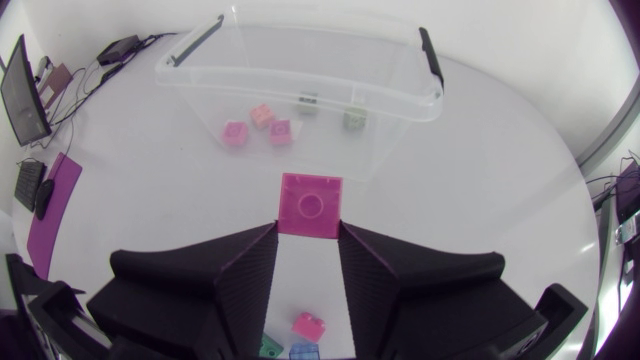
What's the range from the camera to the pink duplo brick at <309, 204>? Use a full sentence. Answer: Along the camera's viewing axis, the pink duplo brick at <309, 204> is 0.11 metres out.
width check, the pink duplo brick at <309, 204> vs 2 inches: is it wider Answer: No
